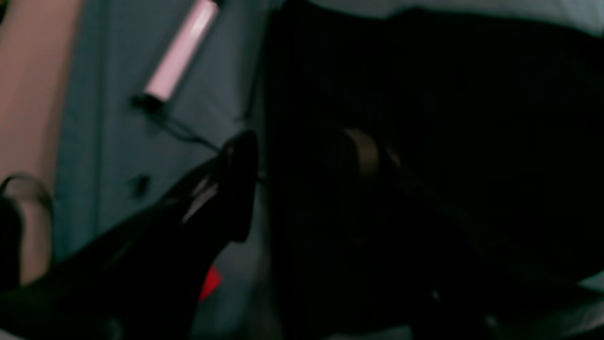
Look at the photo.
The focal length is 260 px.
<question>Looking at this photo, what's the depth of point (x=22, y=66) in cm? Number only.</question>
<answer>21.0</answer>
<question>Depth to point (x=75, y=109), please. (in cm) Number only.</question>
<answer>21.0</answer>
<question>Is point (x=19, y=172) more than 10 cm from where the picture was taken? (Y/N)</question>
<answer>Y</answer>
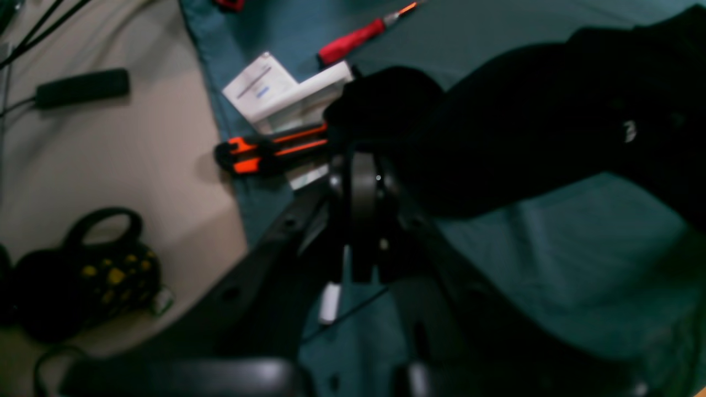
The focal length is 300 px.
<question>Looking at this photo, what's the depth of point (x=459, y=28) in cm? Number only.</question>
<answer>32.9</answer>
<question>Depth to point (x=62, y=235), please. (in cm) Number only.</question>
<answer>33.4</answer>
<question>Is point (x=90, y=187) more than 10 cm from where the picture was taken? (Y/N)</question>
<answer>Y</answer>
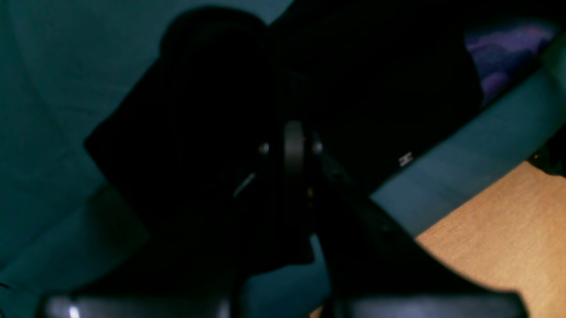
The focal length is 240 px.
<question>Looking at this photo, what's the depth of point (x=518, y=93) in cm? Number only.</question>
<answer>16.8</answer>
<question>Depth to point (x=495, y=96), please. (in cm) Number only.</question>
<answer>16.5</answer>
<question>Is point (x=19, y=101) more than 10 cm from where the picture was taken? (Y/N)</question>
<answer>Y</answer>
